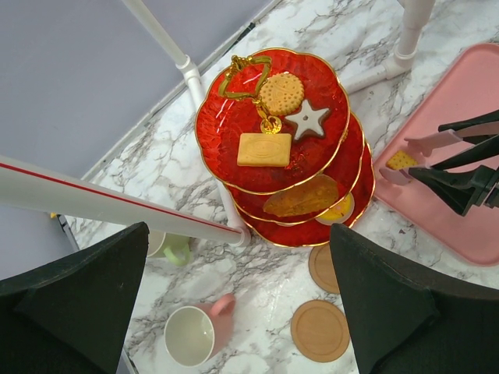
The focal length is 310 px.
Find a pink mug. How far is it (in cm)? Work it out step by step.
Pixel: (198, 330)
Opposite edges: (165, 343), (232, 323)
Size in pixels = sqrt((232 - 165)^2 + (343 - 323)^2) = 70 px
Real size ≈ 11.0 cm
Distance = focal length * real size / size in pixels = 310 * 11.0 / 70 = 48.7 cm
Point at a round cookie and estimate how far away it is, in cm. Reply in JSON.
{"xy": [283, 93], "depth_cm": 32.4}
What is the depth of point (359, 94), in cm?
54.0
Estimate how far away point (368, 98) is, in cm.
53.4
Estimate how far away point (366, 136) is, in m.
0.52
